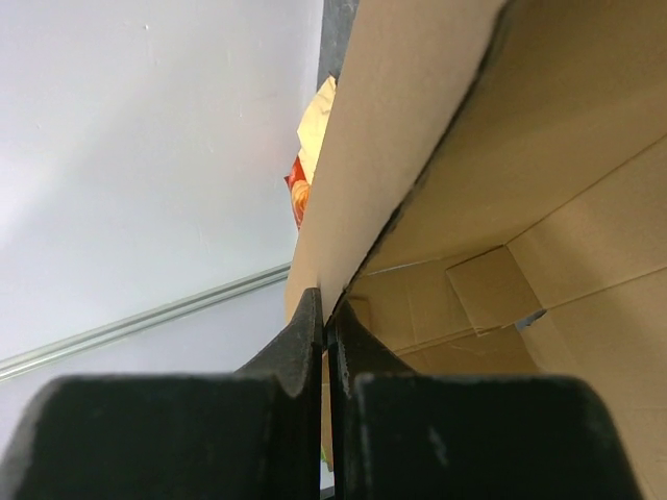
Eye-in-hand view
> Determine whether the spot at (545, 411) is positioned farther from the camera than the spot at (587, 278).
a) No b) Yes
a
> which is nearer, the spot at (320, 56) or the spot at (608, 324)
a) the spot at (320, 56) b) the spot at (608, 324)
b
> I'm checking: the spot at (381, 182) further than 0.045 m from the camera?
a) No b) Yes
b
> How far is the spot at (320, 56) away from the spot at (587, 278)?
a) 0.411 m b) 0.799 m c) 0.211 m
a
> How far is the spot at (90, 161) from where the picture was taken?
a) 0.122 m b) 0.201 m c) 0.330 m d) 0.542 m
d
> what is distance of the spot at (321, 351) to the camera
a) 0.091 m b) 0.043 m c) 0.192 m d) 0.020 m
a
